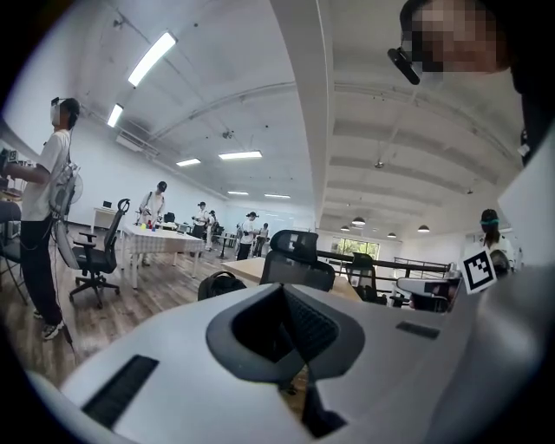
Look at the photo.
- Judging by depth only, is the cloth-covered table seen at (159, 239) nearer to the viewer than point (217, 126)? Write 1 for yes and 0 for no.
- 1
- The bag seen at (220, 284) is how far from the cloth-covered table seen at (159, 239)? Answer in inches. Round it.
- ~59 inches
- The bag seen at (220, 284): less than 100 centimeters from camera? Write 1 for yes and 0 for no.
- 1
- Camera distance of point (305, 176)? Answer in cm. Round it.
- ~519 centimeters
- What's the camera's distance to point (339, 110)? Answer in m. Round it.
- ~2.01 meters
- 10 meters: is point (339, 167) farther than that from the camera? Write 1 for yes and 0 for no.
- 0
